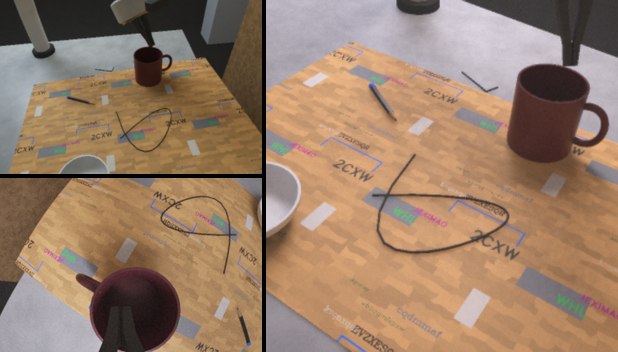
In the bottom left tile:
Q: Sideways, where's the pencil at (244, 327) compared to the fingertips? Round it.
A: 24 centimeters to the right
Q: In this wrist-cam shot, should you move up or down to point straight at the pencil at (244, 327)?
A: Down
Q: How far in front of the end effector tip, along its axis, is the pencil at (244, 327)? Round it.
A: 4 centimeters
